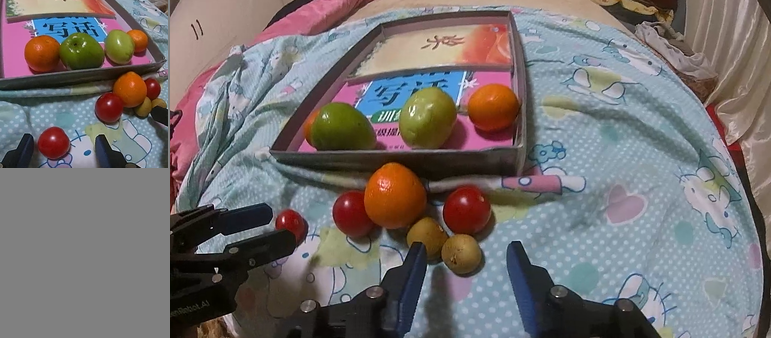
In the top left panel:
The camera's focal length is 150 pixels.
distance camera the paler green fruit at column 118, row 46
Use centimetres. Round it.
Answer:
17 centimetres
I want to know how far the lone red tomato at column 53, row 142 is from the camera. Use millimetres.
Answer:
125 millimetres
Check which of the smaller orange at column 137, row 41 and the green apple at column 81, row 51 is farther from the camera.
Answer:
the smaller orange
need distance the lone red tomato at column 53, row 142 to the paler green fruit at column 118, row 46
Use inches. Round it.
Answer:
5 inches
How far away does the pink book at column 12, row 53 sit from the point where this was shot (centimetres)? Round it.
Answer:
17 centimetres
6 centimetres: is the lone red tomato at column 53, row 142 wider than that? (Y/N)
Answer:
N
